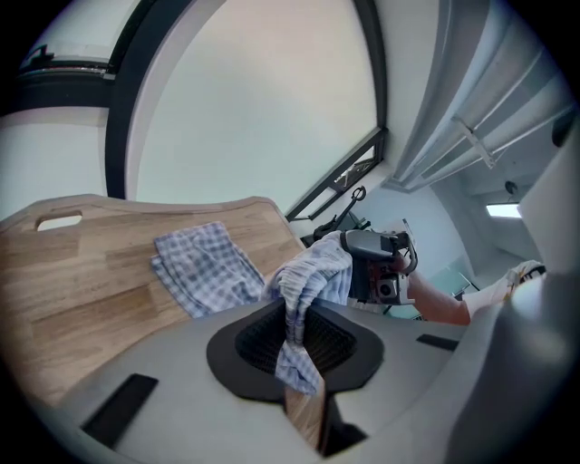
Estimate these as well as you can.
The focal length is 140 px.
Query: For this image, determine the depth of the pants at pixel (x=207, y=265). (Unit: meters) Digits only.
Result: 0.257
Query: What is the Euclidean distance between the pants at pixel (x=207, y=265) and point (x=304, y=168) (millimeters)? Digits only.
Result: 1175
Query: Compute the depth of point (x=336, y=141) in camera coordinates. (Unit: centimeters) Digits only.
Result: 106.3
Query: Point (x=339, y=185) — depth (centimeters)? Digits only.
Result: 212.4
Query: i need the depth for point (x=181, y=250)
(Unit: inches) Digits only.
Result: 9.2
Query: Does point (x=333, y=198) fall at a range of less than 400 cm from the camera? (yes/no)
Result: yes
